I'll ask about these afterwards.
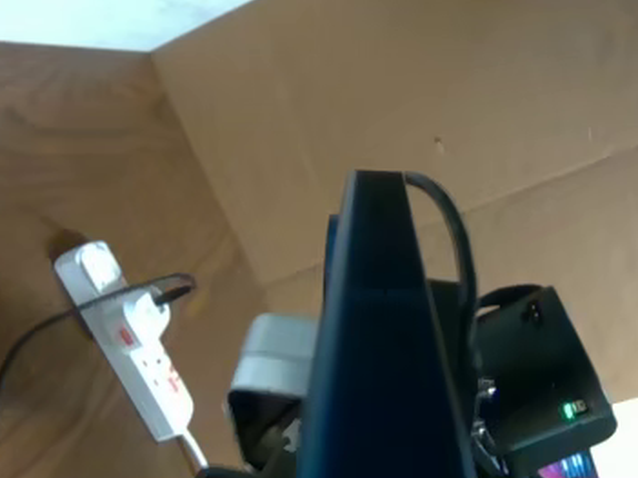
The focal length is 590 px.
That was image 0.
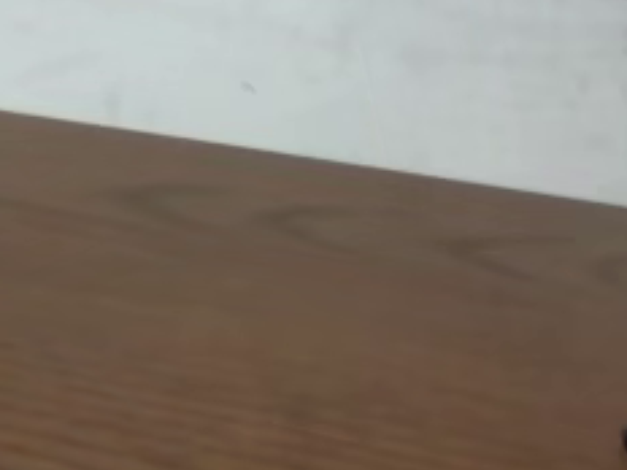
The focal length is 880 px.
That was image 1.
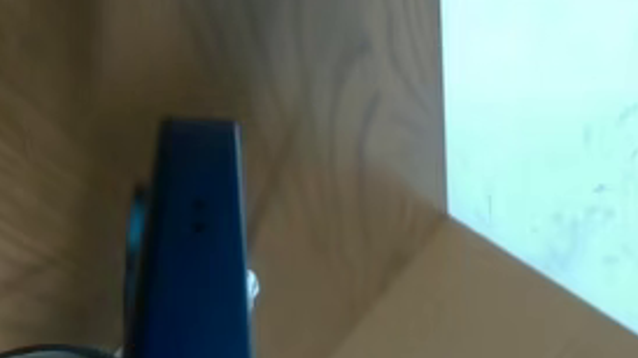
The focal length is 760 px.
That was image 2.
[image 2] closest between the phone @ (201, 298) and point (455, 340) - the phone @ (201, 298)
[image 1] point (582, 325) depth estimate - 498 millimeters
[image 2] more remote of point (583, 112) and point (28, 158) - point (583, 112)
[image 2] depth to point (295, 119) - 429 millimeters
